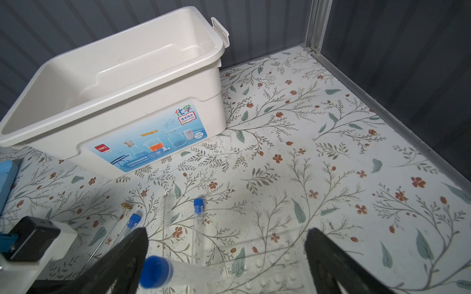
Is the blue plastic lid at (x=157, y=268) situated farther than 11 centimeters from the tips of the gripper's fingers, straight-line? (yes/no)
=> No
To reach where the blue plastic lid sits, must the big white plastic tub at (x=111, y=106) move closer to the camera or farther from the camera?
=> closer
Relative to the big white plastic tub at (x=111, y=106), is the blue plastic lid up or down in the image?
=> down
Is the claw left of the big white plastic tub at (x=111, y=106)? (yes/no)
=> No
